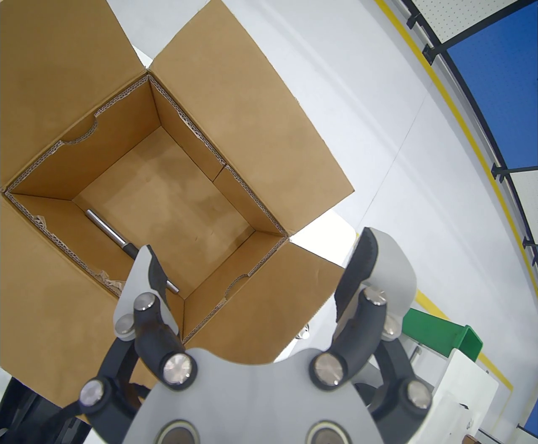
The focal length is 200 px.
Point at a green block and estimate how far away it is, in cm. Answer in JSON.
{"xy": [445, 336], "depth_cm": 122.6}
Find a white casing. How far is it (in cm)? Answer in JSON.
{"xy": [466, 387], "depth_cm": 95.4}
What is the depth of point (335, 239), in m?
0.547
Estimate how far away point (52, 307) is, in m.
0.223
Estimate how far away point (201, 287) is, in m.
0.421
